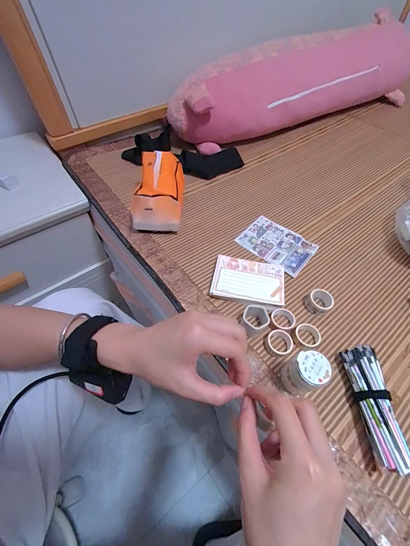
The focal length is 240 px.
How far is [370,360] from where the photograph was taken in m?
0.319

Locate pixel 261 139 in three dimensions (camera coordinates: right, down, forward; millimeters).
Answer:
(167, -395, 717)

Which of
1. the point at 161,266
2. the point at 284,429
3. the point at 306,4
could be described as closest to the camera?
the point at 284,429

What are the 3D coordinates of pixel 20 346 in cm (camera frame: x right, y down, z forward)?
(-19.8, 7.9, 26.0)

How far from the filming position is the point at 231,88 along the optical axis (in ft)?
1.920

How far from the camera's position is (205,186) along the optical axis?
599 mm

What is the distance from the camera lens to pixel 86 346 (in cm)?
24.4

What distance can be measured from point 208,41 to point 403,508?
1.343 meters

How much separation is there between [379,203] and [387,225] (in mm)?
75

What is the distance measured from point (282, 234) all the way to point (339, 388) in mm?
292

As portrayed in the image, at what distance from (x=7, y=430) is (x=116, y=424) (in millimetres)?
437

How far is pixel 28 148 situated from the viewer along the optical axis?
672 millimetres

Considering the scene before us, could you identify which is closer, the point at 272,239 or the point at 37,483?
the point at 37,483

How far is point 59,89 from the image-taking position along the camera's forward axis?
2.377 feet

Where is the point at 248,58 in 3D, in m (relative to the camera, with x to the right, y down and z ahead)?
(0.110, -0.540, 0.609)

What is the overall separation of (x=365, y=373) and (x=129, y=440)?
64.1cm

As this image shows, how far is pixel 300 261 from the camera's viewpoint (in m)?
0.458

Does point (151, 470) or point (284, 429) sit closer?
point (284, 429)

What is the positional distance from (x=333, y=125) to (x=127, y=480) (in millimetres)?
1184

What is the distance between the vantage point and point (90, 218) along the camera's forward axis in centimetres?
58.4

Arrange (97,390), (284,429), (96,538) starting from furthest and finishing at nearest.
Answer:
1. (96,538)
2. (97,390)
3. (284,429)

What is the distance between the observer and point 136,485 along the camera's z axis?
0.623 m

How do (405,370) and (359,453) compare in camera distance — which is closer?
(359,453)
